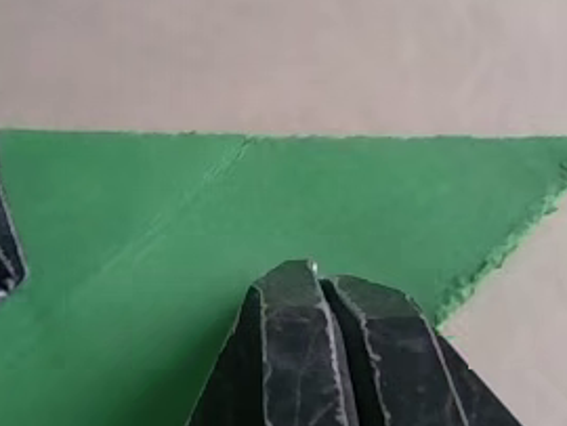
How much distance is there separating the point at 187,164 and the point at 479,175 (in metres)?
0.04

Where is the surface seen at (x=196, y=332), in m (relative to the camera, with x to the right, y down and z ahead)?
(-0.011, 0.015, 0.103)

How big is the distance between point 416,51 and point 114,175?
0.05m

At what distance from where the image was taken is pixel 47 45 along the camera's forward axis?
12.5 cm

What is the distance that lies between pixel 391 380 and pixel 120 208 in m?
0.06

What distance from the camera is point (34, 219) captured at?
11.2 centimetres

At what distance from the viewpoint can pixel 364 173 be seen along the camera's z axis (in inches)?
4.63

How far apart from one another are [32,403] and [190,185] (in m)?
0.04

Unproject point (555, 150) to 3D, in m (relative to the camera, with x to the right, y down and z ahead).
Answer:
(0.040, -0.009, 0.120)

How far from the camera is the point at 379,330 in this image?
0.258ft

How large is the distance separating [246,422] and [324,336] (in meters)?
0.01

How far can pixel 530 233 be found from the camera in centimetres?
11.3

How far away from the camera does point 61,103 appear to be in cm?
11.9

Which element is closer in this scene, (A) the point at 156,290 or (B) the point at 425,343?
(B) the point at 425,343

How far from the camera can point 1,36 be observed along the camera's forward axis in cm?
12.5

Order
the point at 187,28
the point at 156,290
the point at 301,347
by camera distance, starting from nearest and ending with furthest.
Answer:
the point at 301,347
the point at 156,290
the point at 187,28

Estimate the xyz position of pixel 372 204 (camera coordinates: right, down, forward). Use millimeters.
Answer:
(12, -1, 115)

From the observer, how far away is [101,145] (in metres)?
0.12

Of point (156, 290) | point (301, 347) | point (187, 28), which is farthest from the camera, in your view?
point (187, 28)

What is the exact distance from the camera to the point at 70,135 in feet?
0.39

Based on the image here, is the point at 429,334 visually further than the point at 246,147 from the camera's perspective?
No
